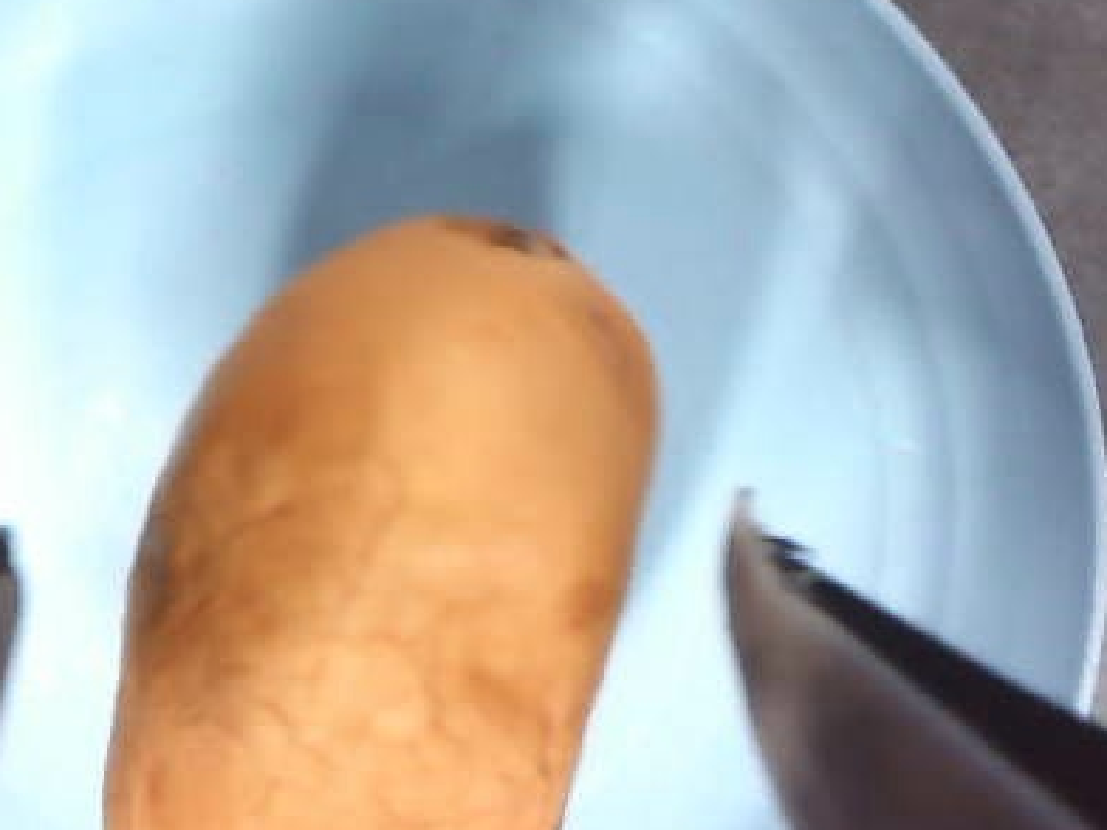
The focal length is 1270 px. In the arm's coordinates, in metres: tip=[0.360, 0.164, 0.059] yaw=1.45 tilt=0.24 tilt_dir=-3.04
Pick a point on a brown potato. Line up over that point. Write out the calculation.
Brown potato: at (377, 585)
Where the gripper would land: (377, 560)
Error right in the image ≈ 0.001 m
Error up in the image ≈ 0.001 m
Image right, in the arm's axes = (cos(yaw), sin(yaw)) = (cos(1.45), sin(1.45)) = (0.121, 0.993)
Image up, in the arm's axes = (-sin(yaw), cos(yaw)) = (-0.993, 0.121)
Move = error right · image right + error up · image up = 0.001 · (0.121, 0.993) + 0.001 · (-0.993, 0.121) = (-0.001, 0.001) m
New position = tip + move = (0.360, 0.164) + (-0.001, 0.001) = (0.359, 0.165) m
Length of the move = √((-0.001)² + 0.001²) = 0.001 m
Already lined up (within 0.02 m)? 0.001 < 0.02, so yes
